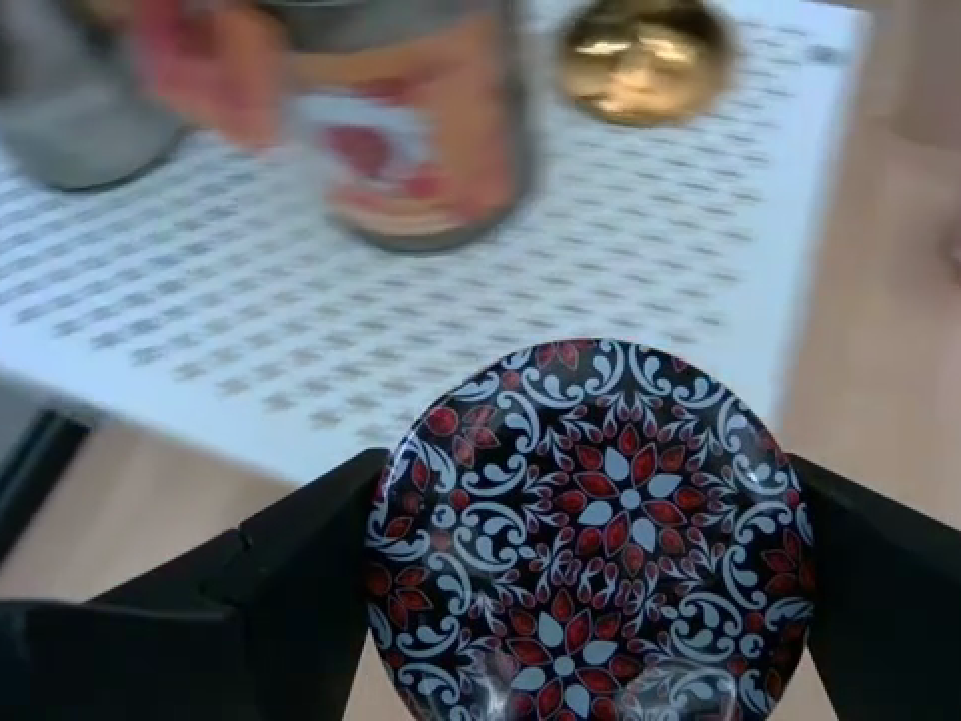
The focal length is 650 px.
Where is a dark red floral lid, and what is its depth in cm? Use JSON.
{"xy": [593, 539], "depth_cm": 8.7}
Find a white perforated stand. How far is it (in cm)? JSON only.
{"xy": [171, 297], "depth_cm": 21.5}
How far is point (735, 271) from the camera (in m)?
0.205
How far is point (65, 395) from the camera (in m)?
0.203
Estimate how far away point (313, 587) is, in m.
0.074
